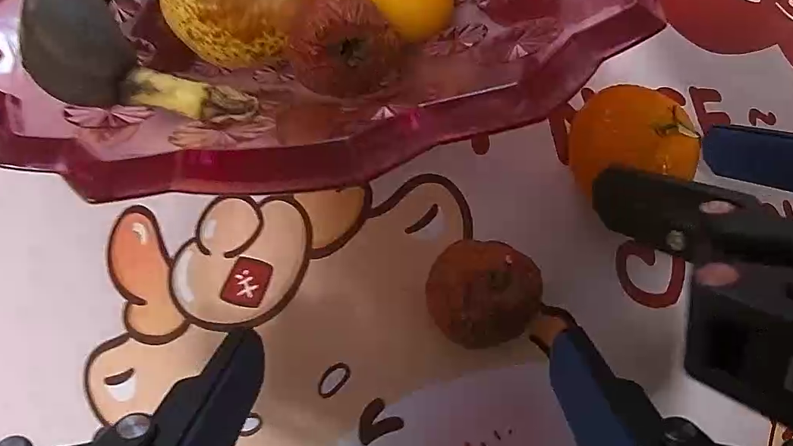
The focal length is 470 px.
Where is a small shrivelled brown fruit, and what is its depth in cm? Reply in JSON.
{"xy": [483, 295], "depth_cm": 11.9}
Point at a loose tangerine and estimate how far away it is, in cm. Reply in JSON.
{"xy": [631, 135], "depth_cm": 12.5}
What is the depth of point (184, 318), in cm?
14.2
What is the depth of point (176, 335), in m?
0.140
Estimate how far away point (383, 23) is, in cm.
12.3
